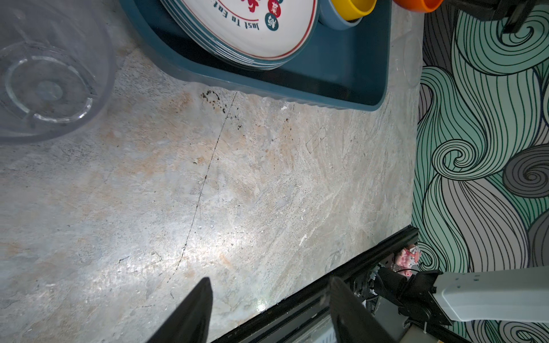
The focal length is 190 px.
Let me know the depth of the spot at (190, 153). ~213mm
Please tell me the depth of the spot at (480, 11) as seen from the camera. ~206mm
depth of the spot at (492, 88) ~517mm
